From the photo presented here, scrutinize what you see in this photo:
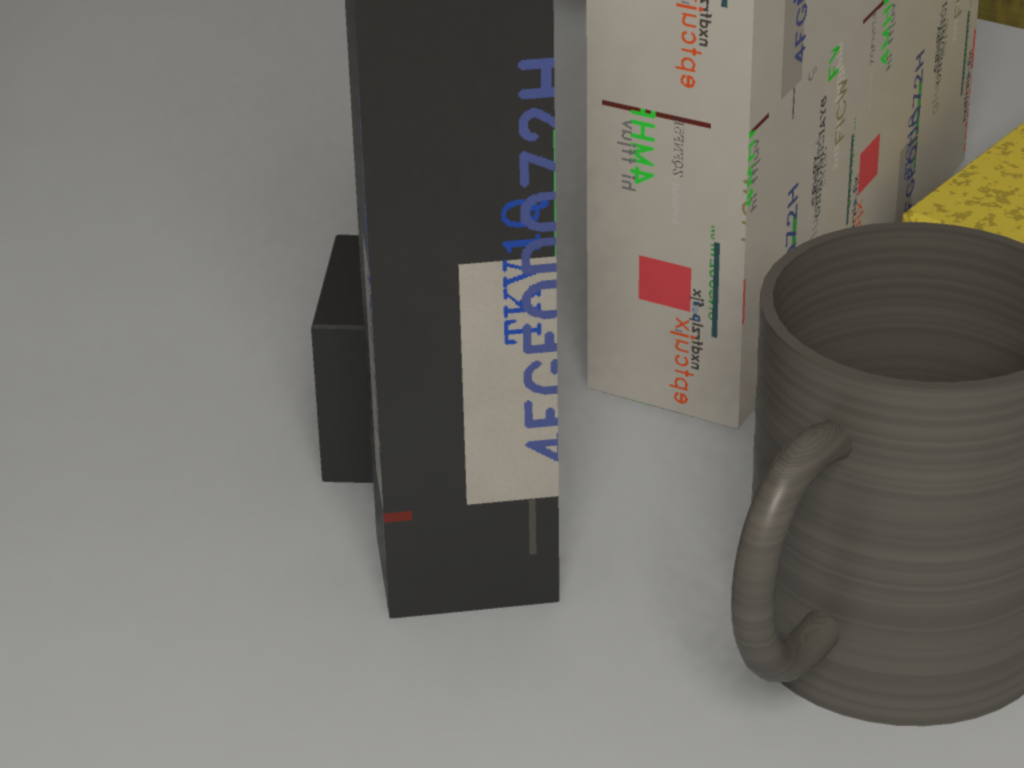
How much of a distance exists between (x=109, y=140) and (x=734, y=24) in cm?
30.8

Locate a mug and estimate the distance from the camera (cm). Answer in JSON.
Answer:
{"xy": [889, 476], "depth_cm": 56.6}

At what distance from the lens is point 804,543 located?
23.21 inches

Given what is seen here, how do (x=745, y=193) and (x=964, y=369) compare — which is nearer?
(x=964, y=369)

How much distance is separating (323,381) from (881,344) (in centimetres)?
15.4

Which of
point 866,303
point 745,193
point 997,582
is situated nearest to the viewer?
point 997,582

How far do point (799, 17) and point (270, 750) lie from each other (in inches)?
9.71

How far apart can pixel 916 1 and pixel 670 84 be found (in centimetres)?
13.2

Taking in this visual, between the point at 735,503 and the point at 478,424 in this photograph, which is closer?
the point at 478,424

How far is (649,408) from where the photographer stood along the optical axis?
0.726 metres

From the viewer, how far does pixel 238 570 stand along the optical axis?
663mm

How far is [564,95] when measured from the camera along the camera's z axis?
0.906m

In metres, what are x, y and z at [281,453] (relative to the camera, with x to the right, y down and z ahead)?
(-0.066, 0.020, 0.710)

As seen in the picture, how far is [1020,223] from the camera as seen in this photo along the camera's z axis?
0.763m

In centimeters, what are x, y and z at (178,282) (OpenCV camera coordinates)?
(-10.8, -3.3, 79.5)

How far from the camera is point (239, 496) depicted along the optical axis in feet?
2.270

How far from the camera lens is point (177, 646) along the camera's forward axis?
0.635 meters

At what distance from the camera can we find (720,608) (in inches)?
25.38
